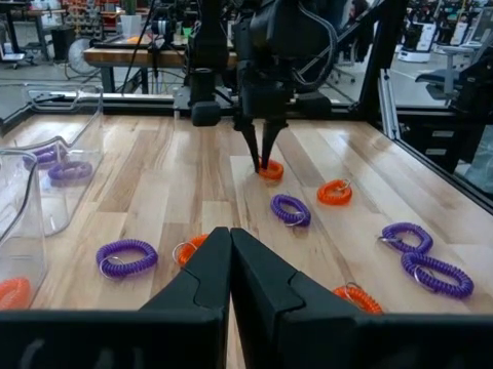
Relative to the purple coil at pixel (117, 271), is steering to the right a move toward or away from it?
away from

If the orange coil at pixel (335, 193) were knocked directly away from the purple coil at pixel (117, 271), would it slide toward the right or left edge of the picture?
right

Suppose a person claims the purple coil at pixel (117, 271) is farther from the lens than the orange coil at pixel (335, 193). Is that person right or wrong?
wrong

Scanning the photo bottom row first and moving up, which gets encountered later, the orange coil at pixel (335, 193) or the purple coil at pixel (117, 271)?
the orange coil

